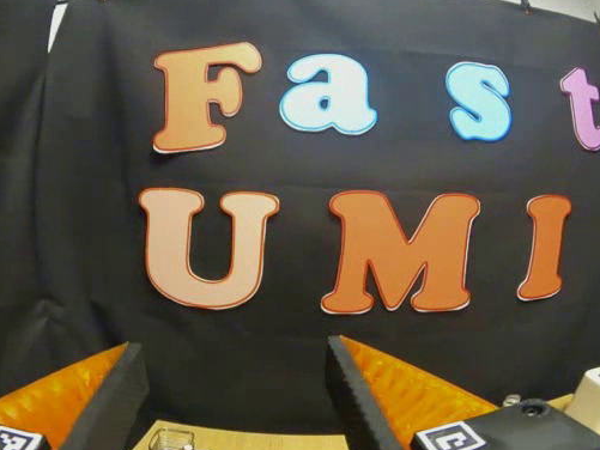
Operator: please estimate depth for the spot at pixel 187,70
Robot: It's roughly 32.1 in from the lens.
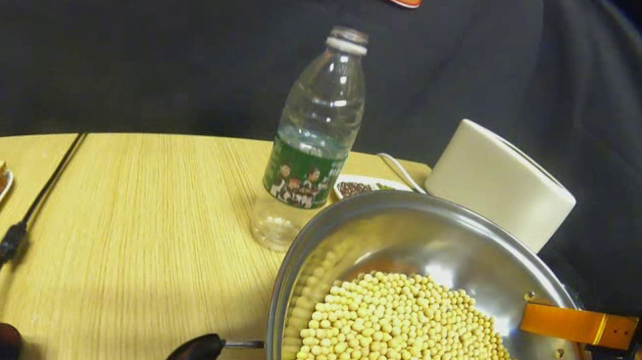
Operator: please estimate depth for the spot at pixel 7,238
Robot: It's roughly 5.9 in from the lens.
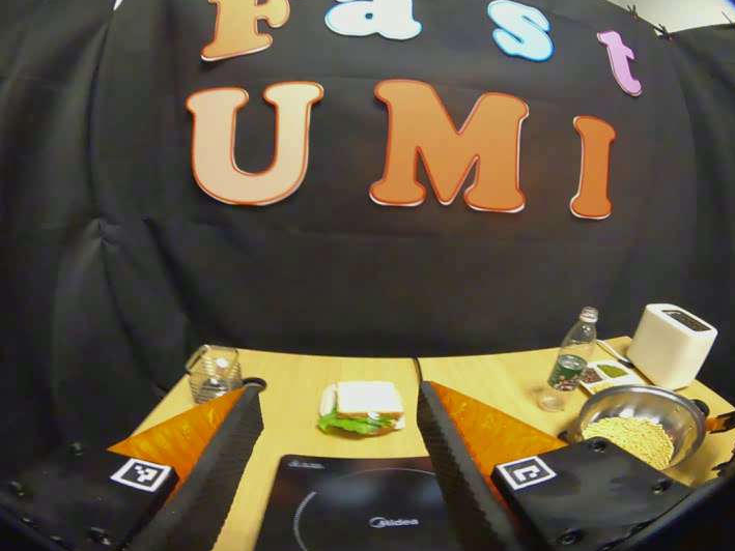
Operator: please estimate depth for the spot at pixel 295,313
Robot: It's roughly 27.8 in from the lens.
